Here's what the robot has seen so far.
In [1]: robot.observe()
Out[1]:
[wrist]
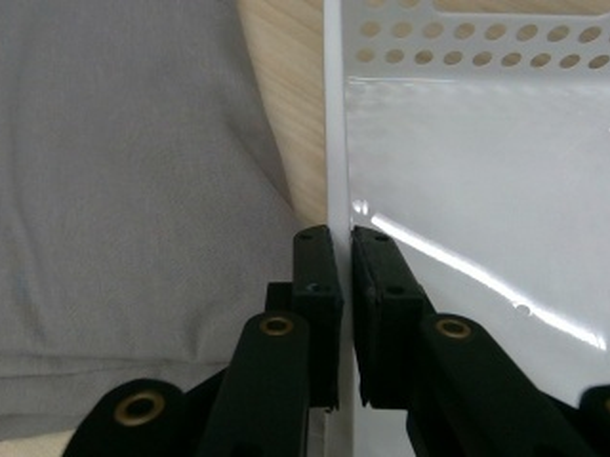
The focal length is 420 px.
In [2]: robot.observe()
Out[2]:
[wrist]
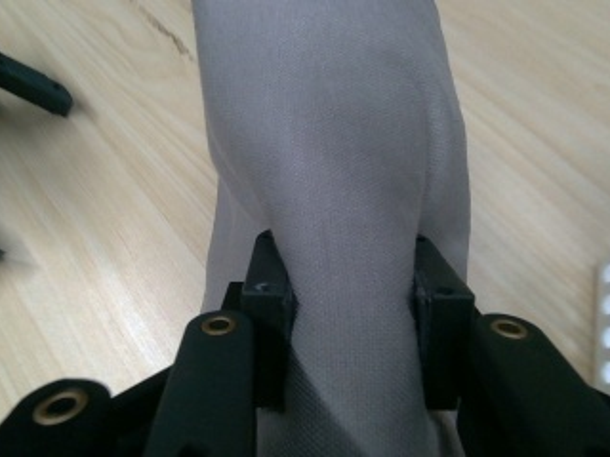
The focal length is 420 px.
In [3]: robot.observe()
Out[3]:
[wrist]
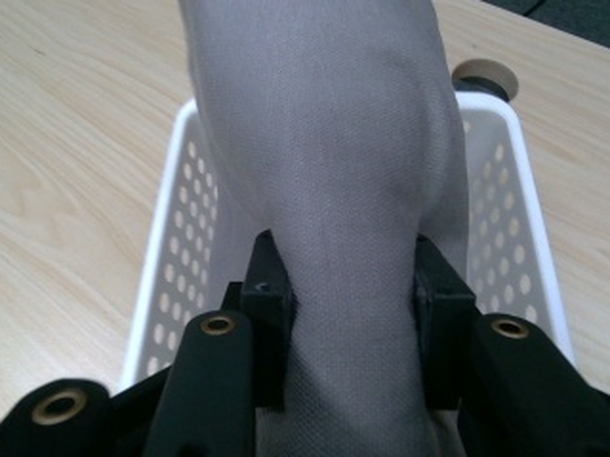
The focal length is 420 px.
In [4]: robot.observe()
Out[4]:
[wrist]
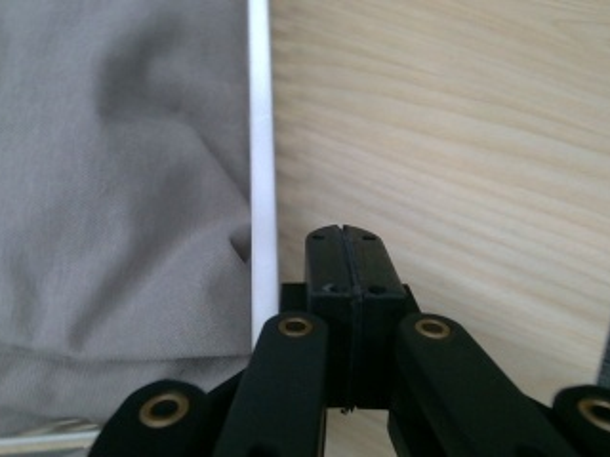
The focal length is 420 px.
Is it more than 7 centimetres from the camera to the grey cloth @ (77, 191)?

yes

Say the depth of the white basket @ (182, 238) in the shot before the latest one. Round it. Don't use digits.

twenty-one centimetres

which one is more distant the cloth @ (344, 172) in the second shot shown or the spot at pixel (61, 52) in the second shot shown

the spot at pixel (61, 52) in the second shot shown

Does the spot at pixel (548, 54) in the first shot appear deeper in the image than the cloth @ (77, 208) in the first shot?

yes

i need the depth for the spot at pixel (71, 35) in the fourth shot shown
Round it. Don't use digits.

nineteen centimetres

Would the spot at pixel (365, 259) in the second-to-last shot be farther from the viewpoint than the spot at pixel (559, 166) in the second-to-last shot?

no

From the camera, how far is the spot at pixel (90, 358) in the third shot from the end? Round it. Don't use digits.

twenty centimetres

